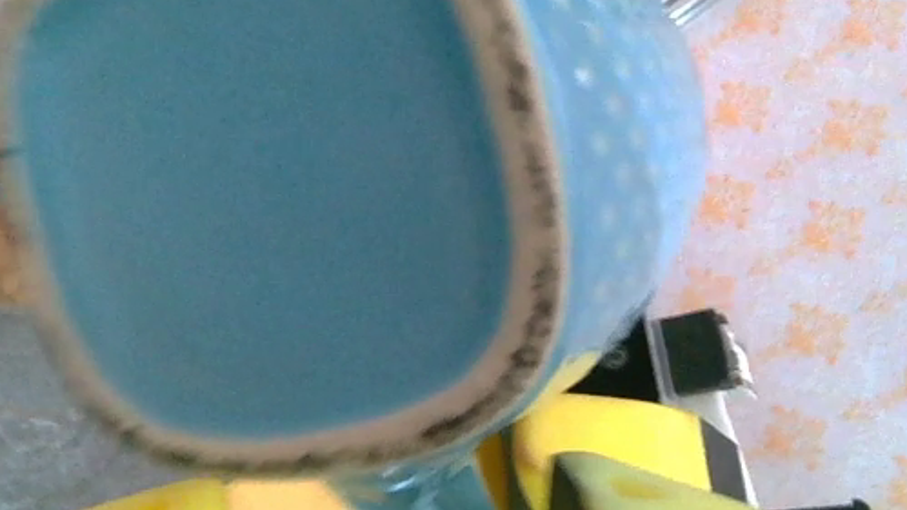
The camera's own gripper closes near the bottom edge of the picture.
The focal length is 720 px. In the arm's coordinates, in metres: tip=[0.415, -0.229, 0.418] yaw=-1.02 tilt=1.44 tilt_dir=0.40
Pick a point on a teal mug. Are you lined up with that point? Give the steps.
Teal mug: at (418, 244)
Going straight down, the gripper lands: below the image
Error right in the image ~ -0.035 m
Error up in the image ~ -0.010 m, ignoring height (the point only appears above the landing spot because of the viewpoint)
Image right, in the arm's axes = (cos(yaw), sin(yaw)) = (cos(-1.02), sin(-1.02)) = (0.523, -0.852)
Image up, in the arm's axes = (-sin(yaw), cos(yaw)) = (0.852, 0.523)
Move = error right * image right + error up * image up = -0.035 * (0.523, -0.852) + (-0.010) * (0.852, 0.523) = (-0.027, 0.025) m
New position = tip + move = (0.415, -0.229) + (-0.027, 0.025) = (0.388, -0.204) m
Distance to move = sqrt((-0.027)**2 + 0.025**2) = 0.037 m
Lined up (within 0.02 m)? 0.037 >= 0.02, so no
